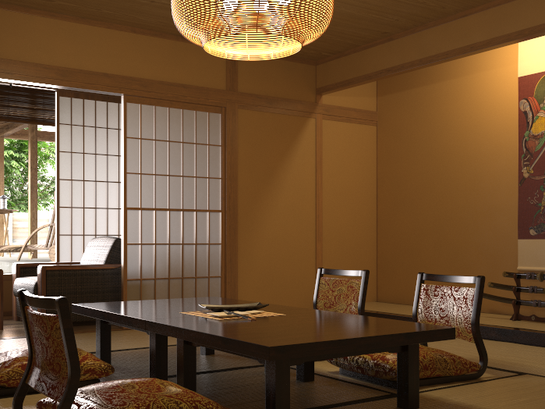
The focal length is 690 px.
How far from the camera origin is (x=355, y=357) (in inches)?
143

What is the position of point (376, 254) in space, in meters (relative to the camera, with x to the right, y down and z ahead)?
(1.09, 0.52, 7.32)

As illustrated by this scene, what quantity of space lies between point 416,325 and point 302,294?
369 centimetres

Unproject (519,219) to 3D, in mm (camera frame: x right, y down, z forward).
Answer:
(2085, 133, 5965)

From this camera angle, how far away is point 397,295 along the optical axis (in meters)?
7.06

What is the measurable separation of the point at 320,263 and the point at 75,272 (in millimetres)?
2416

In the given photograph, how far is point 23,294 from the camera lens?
8.36 ft

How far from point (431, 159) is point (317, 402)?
13.5 feet

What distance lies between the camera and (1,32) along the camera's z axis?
5126mm

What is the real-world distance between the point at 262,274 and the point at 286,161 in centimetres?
110

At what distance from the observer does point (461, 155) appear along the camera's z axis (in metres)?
6.49

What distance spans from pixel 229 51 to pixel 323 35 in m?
2.49

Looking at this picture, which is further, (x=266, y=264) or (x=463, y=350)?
(x=266, y=264)

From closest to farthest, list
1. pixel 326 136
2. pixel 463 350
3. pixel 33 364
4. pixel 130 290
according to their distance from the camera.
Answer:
pixel 33 364 < pixel 463 350 < pixel 326 136 < pixel 130 290

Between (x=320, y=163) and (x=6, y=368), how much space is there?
4276 mm

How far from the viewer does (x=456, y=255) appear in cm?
649

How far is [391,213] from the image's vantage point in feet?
23.5

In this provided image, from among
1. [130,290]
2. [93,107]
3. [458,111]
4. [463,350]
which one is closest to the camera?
[463,350]

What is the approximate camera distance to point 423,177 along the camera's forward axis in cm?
685

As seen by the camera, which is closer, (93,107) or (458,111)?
(458,111)

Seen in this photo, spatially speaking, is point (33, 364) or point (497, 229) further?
point (497, 229)

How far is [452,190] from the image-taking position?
656cm

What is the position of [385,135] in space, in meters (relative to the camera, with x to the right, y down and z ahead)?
(1.17, -0.71, 7.28)
